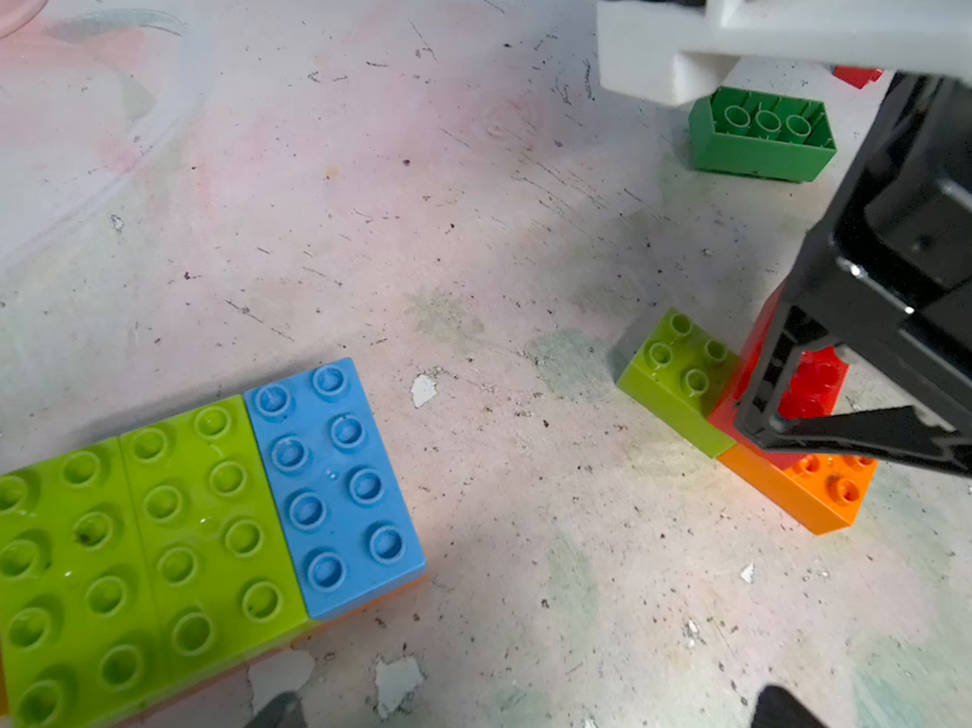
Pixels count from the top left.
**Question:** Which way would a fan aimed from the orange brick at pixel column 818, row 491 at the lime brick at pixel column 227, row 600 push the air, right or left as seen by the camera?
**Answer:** Left.

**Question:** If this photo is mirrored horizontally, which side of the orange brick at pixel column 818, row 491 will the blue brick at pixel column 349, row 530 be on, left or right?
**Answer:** Right.

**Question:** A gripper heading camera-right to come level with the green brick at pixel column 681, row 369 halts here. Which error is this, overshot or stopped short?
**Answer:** Stopped short.

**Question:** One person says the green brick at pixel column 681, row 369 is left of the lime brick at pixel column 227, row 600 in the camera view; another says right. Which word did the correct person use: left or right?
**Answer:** Right.

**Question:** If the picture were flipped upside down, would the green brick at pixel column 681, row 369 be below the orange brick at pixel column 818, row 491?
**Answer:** Yes.

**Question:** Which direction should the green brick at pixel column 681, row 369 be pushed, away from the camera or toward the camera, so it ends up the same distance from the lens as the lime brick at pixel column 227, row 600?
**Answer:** Toward the camera.

